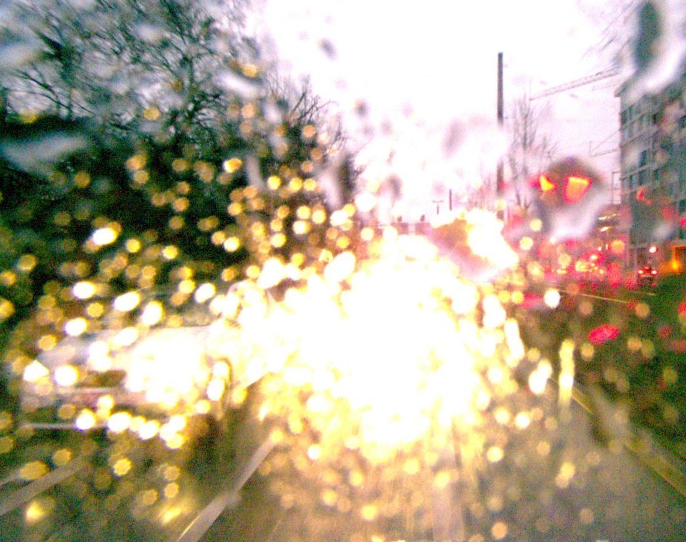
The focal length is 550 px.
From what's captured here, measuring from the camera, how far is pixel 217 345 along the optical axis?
6.16 m

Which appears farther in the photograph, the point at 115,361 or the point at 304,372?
the point at 304,372

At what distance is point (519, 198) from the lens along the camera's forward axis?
1628 centimetres

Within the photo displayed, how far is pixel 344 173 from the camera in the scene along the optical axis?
3853 cm

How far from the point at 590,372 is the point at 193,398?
16.3 ft

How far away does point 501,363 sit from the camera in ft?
28.7

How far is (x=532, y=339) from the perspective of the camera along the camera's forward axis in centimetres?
1041

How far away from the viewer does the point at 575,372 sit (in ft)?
23.4

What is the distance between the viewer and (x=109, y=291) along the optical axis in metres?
17.3

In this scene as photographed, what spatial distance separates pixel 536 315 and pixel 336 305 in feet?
23.2

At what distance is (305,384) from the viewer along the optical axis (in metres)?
8.10

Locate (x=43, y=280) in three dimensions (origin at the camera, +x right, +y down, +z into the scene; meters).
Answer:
(-6.39, 0.20, 13.07)

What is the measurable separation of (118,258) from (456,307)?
10.1 metres

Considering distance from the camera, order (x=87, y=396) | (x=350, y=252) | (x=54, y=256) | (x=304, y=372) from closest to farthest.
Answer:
(x=87, y=396), (x=304, y=372), (x=54, y=256), (x=350, y=252)

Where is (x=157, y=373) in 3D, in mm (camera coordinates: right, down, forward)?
(-1640, 938, 5311)

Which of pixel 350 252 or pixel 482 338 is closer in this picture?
pixel 482 338

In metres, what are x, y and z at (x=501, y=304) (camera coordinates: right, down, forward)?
(5.79, 1.21, 18.97)

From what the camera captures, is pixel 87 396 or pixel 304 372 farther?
pixel 304 372

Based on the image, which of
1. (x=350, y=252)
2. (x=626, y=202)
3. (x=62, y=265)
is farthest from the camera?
(x=350, y=252)

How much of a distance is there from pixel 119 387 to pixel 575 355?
6.54m

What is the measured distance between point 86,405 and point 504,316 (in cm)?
1198

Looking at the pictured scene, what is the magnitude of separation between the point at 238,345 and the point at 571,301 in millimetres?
16991

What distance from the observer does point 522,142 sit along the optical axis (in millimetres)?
16220
